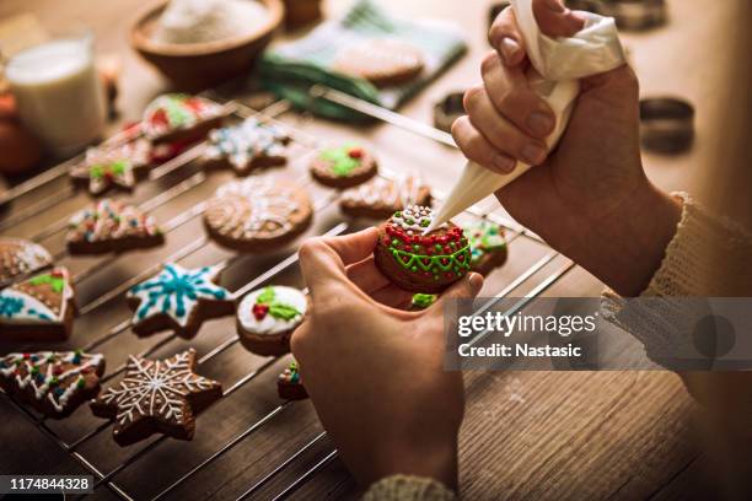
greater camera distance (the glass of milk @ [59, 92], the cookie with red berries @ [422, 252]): the glass of milk
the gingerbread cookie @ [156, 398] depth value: 68.4 centimeters
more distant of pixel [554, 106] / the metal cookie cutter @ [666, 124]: the metal cookie cutter @ [666, 124]
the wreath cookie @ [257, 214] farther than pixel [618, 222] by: 14.1 centimeters
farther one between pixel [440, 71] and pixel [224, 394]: pixel [440, 71]
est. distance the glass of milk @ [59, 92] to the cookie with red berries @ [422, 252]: 38.6 centimeters
